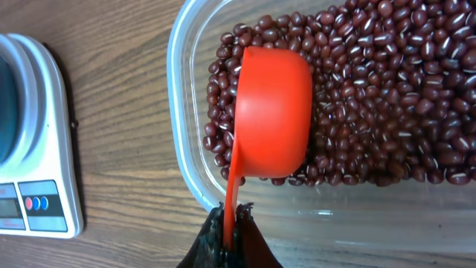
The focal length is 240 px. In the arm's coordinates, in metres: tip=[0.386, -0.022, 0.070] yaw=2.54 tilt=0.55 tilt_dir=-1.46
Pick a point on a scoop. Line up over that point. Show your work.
Scoop: at (275, 85)
Going straight down, the gripper lands at: (278, 180)
Gap right in the image: about 0.015 m
Gap up in the image: about 0.053 m
Image right, in the arm's axes = (cos(yaw), sin(yaw)) = (cos(2.54), sin(2.54)) = (-0.824, 0.566)
Image up, in the arm's axes = (-sin(yaw), cos(yaw)) = (-0.566, -0.824)
Move = gap right * image right + gap up * image up = 0.015 * (-0.824, 0.566) + 0.053 * (-0.566, -0.824) = (-0.042, -0.035) m
Target = tip + move = (0.386, -0.022) + (-0.042, -0.035) = (0.344, -0.057) m
Length of the move = sqrt((-0.042)^2 + (-0.035)^2) = 0.055 m
Lined up before moving (within 0.02 m)? 0.055 >= 0.02, so no
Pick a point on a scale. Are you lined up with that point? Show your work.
Scale: at (40, 208)
Going straight down, the gripper lands at: (278, 180)
Gap right in the image: about -0.246 m
Gap up in the image: about -0.049 m
Image right, in the arm's axes = (cos(yaw), sin(yaw)) = (cos(2.54), sin(2.54)) = (-0.824, 0.566)
Image up, in the arm's axes = (-sin(yaw), cos(yaw)) = (-0.566, -0.824)
Move = gap right * image right + gap up * image up = -0.246 * (-0.824, 0.566) + (-0.049) * (-0.566, -0.824) = (0.230, -0.099) m
Target = tip + move = (0.386, -0.022) + (0.230, -0.099) = (0.616, -0.121) m
Length of the move = sqrt(0.230^2 + (-0.099)^2) = 0.250 m
Lined up (within 0.02 m)? 0.250 >= 0.02, so no
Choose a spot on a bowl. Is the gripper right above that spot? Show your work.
Bowl: at (412, 215)
Going straight down, the gripper lands at: (278, 180)
Gap right in the image: about 0.079 m
Gap up in the image: about -0.014 m
Image right, in the arm's axes = (cos(yaw), sin(yaw)) = (cos(2.54), sin(2.54)) = (-0.824, 0.566)
Image up, in the arm's axes = (-sin(yaw), cos(yaw)) = (-0.566, -0.824)
Move = gap right * image right + gap up * image up = 0.079 * (-0.824, 0.566) + (-0.014) * (-0.566, -0.824) = (-0.057, 0.056) m
Target = tip + move = (0.386, -0.022) + (-0.057, 0.056) = (0.329, 0.034) m
Length of the move = sqrt((-0.057)^2 + 0.056^2) = 0.080 m
Lined up (within 0.02 m)? 0.080 >= 0.02, so no
